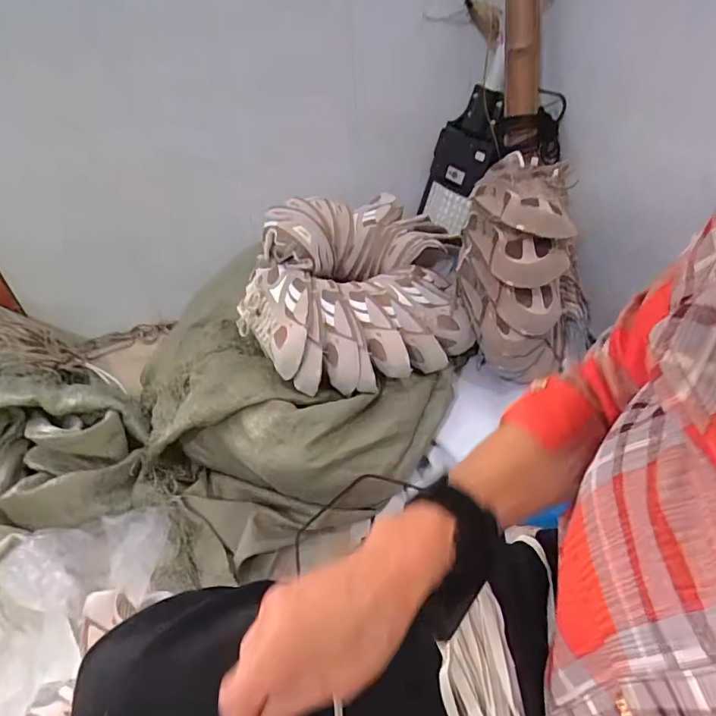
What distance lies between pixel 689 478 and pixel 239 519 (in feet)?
2.522

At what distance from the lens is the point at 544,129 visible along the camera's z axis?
3.799ft

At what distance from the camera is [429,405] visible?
2.803 feet

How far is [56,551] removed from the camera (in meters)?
0.793

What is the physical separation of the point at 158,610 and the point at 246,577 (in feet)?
1.504

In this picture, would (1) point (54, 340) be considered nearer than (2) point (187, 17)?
No

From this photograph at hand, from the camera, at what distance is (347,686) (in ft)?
0.822

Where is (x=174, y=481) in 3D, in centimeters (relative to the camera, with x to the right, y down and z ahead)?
(-32.2, 21.7, 85.8)

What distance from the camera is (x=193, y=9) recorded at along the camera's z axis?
0.414 meters

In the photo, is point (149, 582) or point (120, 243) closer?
point (149, 582)

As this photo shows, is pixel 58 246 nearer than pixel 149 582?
No

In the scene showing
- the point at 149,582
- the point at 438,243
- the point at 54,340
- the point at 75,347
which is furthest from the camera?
the point at 75,347

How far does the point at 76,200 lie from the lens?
3.295 ft

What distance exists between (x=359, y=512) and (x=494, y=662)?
0.517 metres

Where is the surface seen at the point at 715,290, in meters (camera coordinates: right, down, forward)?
(0.129, -0.024, 0.176)

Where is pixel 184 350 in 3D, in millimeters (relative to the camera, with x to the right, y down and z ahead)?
(-354, -16, 996)

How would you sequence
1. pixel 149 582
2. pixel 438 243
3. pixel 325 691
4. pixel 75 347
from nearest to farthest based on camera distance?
pixel 325 691
pixel 149 582
pixel 438 243
pixel 75 347

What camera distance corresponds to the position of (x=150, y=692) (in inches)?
11.34

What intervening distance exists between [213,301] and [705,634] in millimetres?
1324

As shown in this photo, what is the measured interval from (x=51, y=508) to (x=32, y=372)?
36.0 cm

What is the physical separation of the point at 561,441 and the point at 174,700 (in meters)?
0.285

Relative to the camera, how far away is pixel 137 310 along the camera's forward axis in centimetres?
131.4

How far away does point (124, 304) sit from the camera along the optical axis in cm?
128.6
